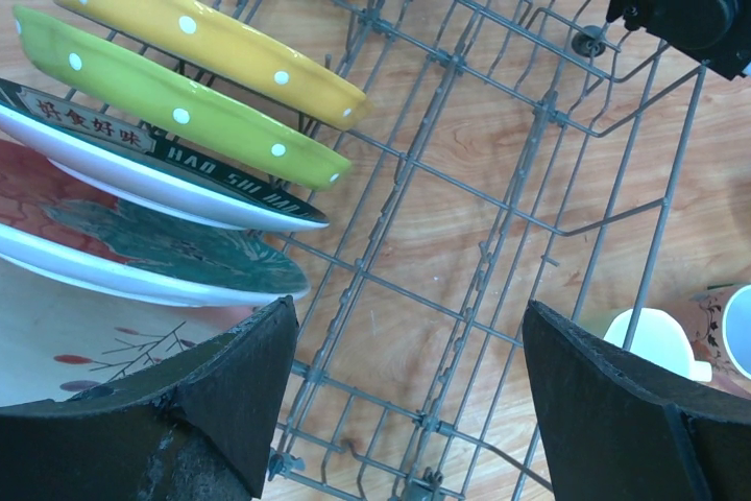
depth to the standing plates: 8 inches
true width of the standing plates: 1 inch
